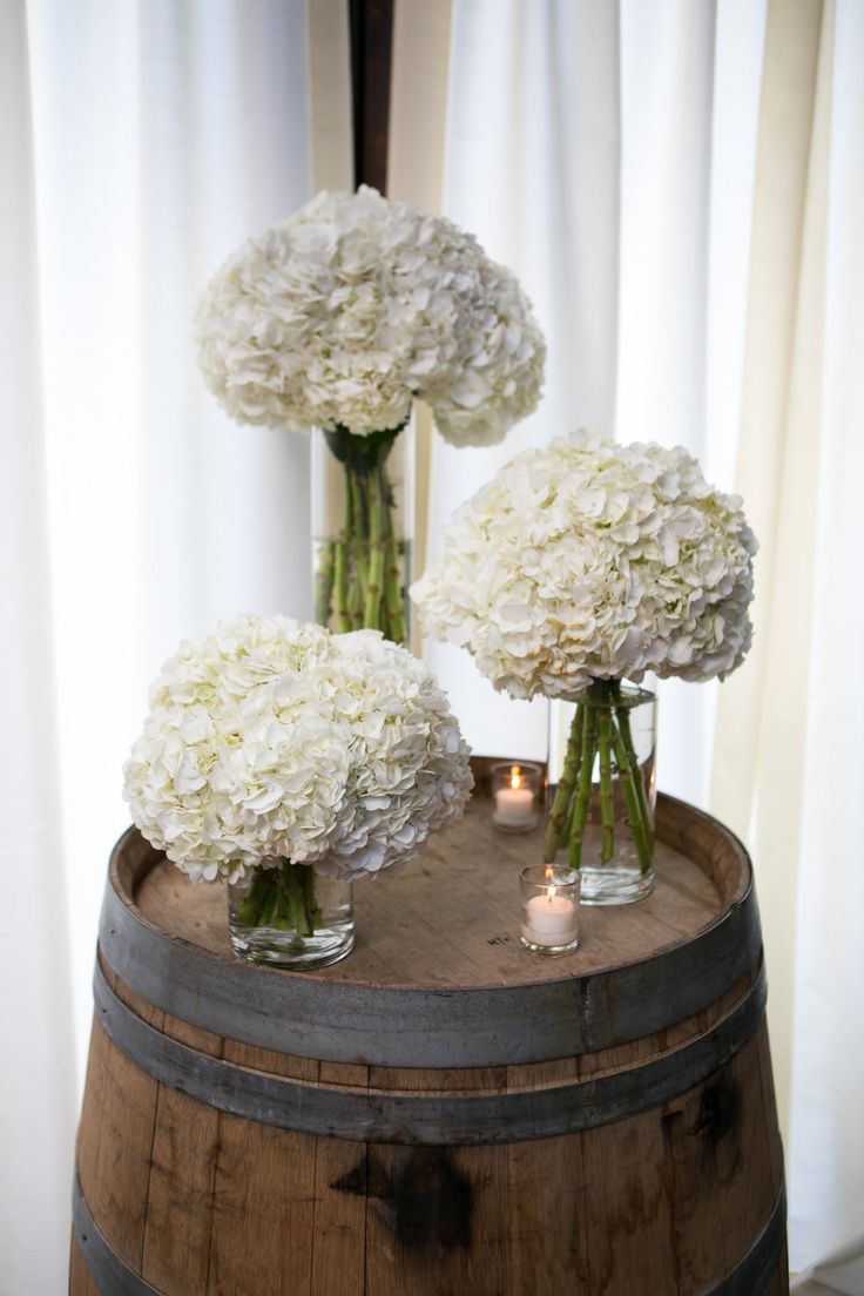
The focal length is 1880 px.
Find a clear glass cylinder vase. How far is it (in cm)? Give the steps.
Position in the image: (363, 531)
Edge pixels: (363, 437), (365, 626)
Size in pixels = √((365 - 363)² + (626 - 437)²) = 189 px
Physical size ≈ 19.1 cm
Distance = focal length · physical size / size in pixels = 1880 · 19.1 / 189 = 190.0 cm
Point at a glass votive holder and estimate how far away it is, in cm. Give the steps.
Position in the image: (549, 909)
Edge pixels: (547, 864), (552, 952)
Size in pixels = √((552 - 547)² + (952 - 864)²) = 88 px
Physical size ≈ 7.5 cm
Distance = focal length · physical size / size in pixels = 1880 · 7.5 / 88 = 160.2 cm
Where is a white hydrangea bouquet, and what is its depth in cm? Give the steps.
Position in the image: (598, 612)
Edge pixels: (593, 440), (601, 899)
Size in pixels = √((601 - 593)² + (899 - 440)²) = 459 px
Physical size ≈ 39.0 cm
Distance = focal length · physical size / size in pixels = 1880 · 39.0 / 459 = 159.7 cm
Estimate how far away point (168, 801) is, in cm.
149.1
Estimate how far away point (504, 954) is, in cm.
161.1
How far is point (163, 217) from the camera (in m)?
2.074
